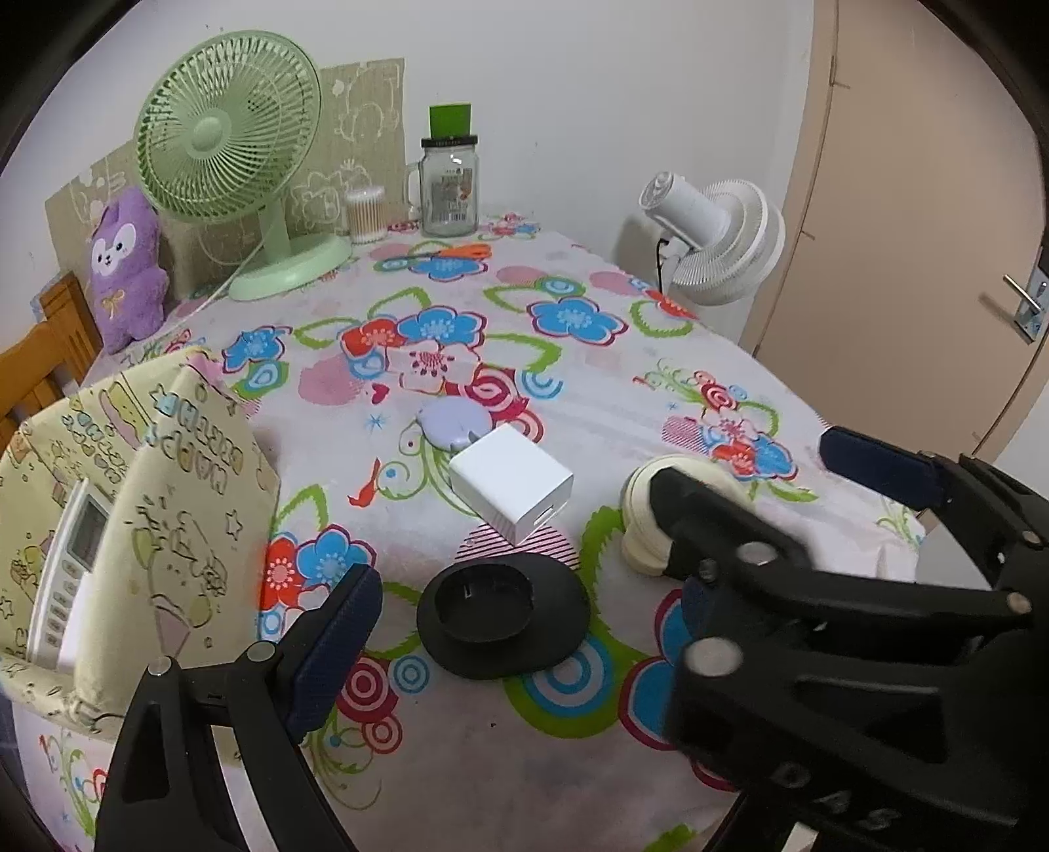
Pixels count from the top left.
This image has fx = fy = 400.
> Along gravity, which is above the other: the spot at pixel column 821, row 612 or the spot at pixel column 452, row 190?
the spot at pixel column 821, row 612
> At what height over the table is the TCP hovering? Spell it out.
four centimetres
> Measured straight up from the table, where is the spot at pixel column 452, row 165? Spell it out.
ten centimetres
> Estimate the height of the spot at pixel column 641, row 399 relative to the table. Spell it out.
zero centimetres
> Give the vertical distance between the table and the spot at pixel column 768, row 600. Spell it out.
eleven centimetres
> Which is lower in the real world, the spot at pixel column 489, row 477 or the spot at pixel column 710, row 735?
the spot at pixel column 489, row 477
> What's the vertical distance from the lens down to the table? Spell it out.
seventeen centimetres
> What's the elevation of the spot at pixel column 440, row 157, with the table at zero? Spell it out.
eleven centimetres
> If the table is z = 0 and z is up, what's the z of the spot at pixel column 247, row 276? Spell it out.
two centimetres
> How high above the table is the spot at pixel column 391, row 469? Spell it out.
zero centimetres
